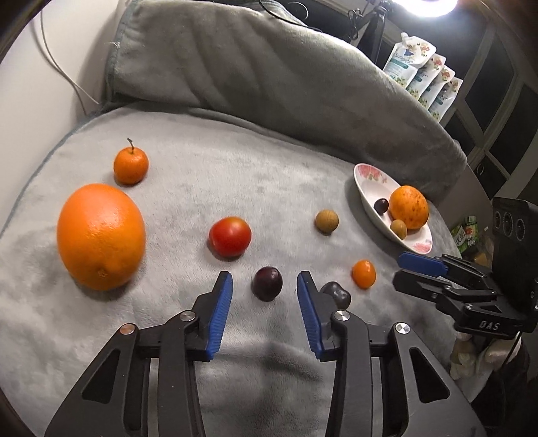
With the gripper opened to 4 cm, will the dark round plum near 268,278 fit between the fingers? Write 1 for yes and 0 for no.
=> 1
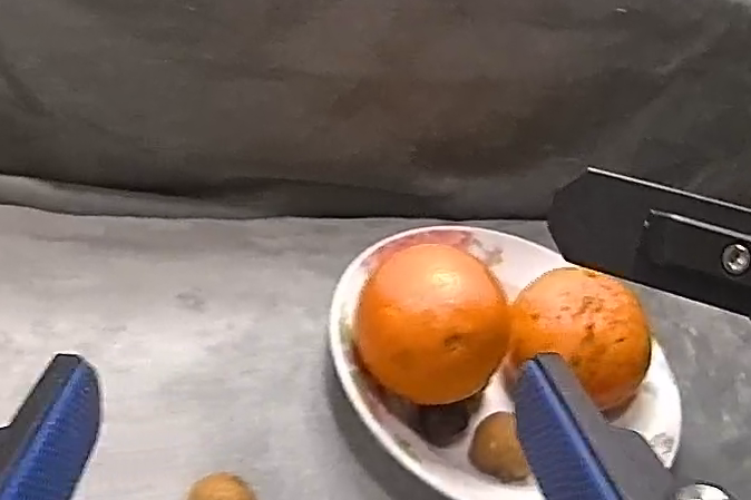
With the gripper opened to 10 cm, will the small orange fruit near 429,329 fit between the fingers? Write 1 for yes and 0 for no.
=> 1
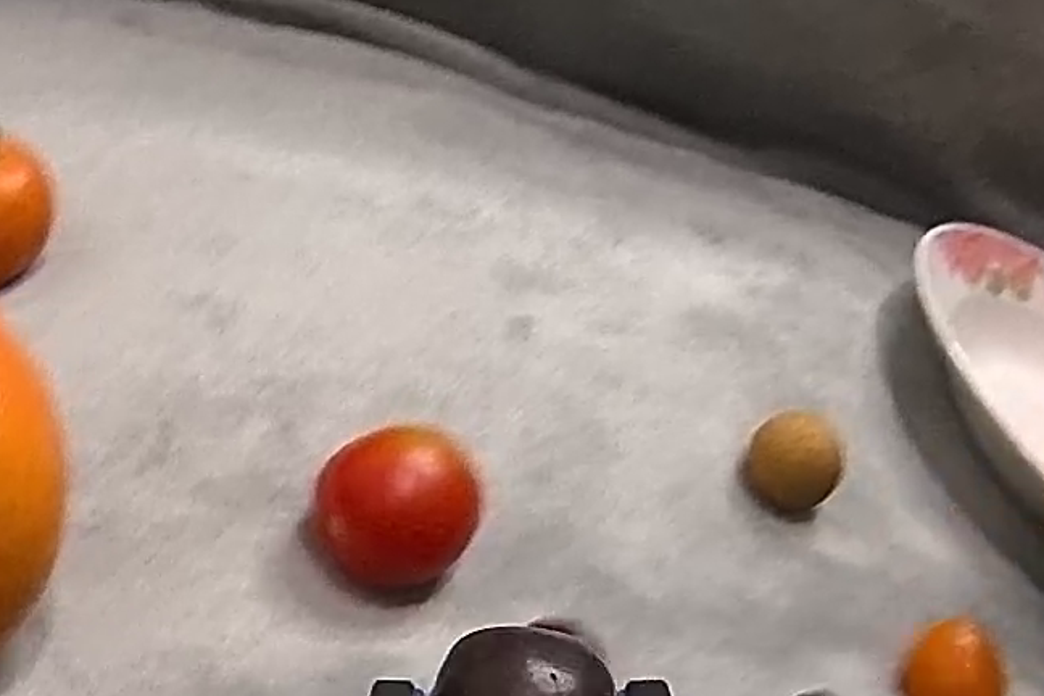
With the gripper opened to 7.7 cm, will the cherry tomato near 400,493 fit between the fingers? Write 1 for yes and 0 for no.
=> 1
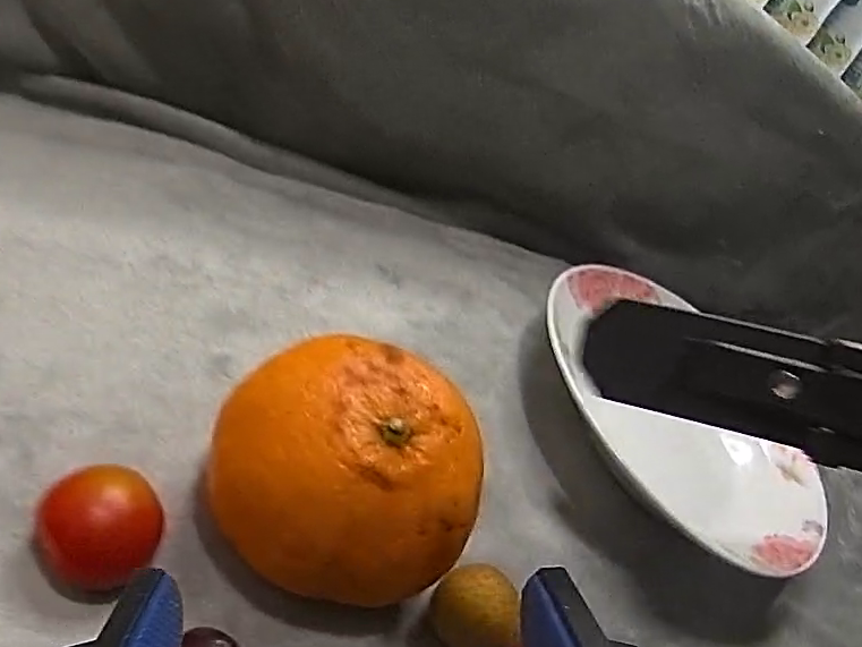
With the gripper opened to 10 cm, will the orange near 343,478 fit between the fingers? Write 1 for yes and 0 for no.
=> 1
